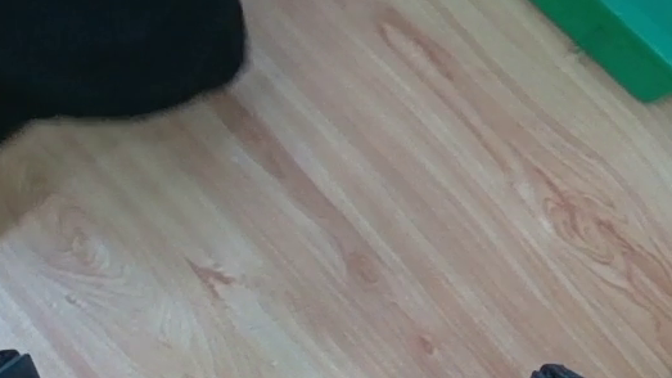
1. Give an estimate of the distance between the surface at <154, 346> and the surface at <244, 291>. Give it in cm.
5.1 centimetres
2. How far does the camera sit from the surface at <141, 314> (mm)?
394 millimetres
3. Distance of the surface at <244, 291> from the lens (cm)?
40.5 centimetres
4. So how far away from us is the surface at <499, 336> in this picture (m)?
0.419 metres
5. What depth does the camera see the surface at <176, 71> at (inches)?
14.5 inches
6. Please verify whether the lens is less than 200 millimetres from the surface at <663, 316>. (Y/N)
N
